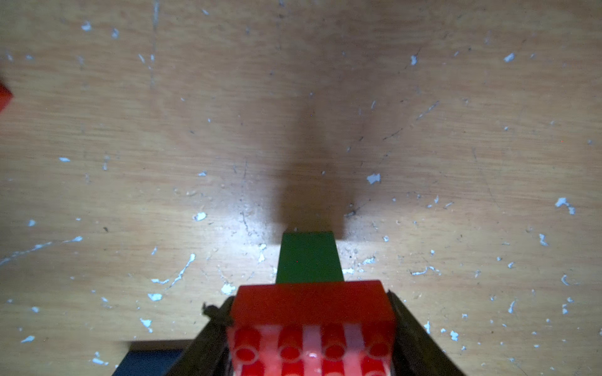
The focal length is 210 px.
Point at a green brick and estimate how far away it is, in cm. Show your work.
Position in the image: (309, 257)
Edges: (279, 257), (338, 255)
Apparent span = sqrt((338 - 279)^2 + (257 - 255)^2) = 59 px
True span: about 3.2 cm
Distance = focal length * true span / apparent span = 210 * 3.2 / 59 = 11.4 cm
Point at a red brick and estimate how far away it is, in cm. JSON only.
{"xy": [313, 304], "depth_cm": 7.9}
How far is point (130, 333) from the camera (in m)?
0.155
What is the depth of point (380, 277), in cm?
14.3
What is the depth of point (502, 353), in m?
0.172
